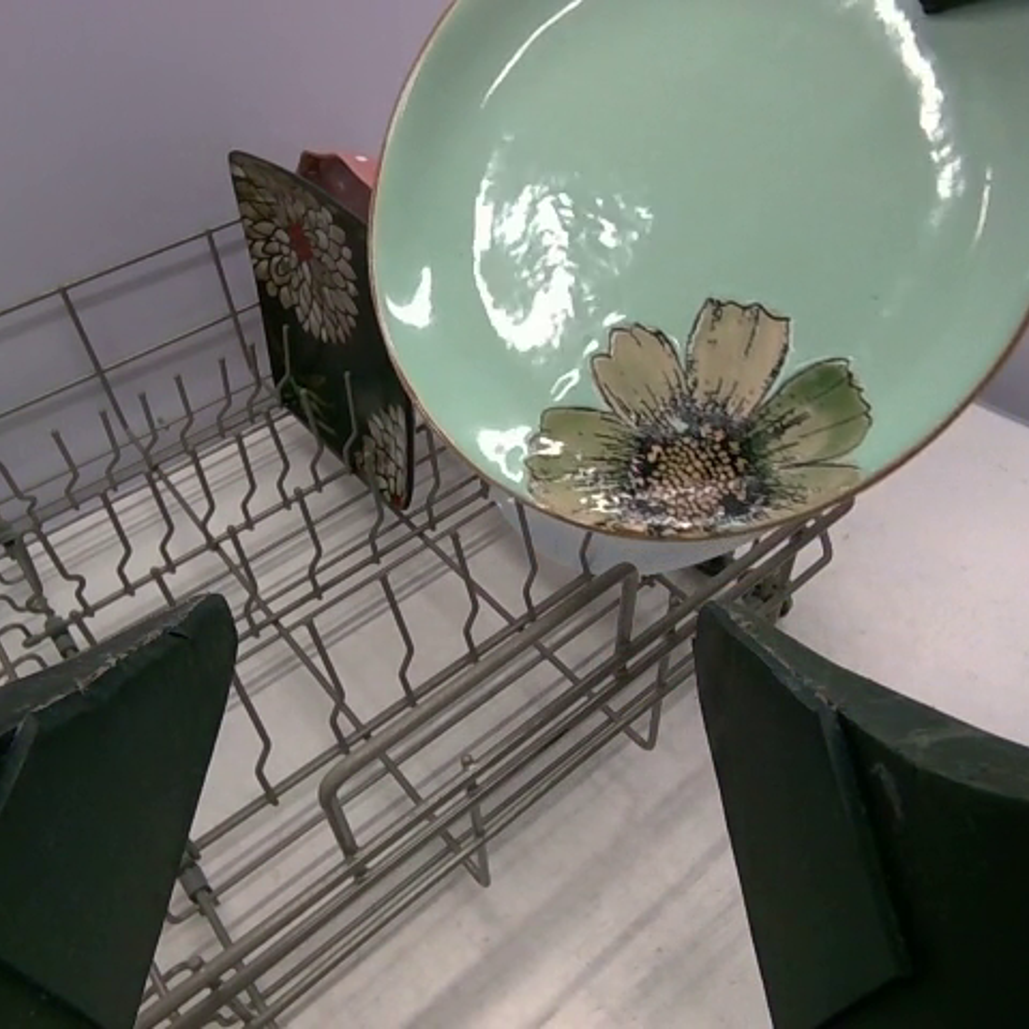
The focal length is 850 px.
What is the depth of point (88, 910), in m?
0.10
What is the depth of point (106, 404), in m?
0.62
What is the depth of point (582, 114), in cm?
26.5
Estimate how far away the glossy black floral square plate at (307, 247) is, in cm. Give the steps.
Real size ≈ 20.4 cm
Edge pixels: (286, 170), (366, 482)
Apparent size = √((366 − 286)² + (482 − 170)²) = 322 px
Depth = focal length × real size ÷ apparent size = 850 × 20.4 ÷ 322 = 53.9 cm
